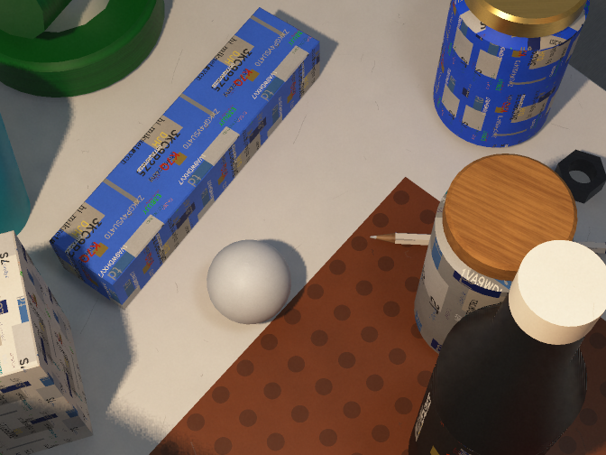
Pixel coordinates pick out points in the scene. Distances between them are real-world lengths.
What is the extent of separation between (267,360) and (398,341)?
73 mm

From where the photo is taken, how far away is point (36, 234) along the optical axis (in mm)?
586

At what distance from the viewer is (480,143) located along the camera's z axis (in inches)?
23.67

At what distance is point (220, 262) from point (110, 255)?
0.196 ft

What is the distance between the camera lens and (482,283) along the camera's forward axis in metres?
0.449

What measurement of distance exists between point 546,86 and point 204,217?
0.685ft

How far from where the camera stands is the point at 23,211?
578 mm

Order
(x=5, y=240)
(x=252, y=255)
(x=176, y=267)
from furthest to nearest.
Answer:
(x=176, y=267) → (x=252, y=255) → (x=5, y=240)

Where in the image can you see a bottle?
[517,360]

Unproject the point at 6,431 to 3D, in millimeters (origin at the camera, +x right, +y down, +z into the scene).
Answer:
(-144, 99, 488)

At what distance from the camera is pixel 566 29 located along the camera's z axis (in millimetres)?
516

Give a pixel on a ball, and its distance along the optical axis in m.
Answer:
(249, 282), 0.523 m

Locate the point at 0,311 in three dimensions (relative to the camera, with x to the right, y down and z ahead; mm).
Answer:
(-132, 37, 437)

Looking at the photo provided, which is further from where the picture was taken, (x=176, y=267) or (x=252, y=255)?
(x=176, y=267)

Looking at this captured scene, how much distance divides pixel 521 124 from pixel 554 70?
4.8cm

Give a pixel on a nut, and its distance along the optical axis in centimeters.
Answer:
[587,167], 59.5 centimeters

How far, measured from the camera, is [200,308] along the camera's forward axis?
0.565 metres

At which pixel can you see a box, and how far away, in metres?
(188, 158), 0.564 metres

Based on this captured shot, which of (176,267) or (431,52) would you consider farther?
(431,52)

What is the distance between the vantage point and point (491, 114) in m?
0.571

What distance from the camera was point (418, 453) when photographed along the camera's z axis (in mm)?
489
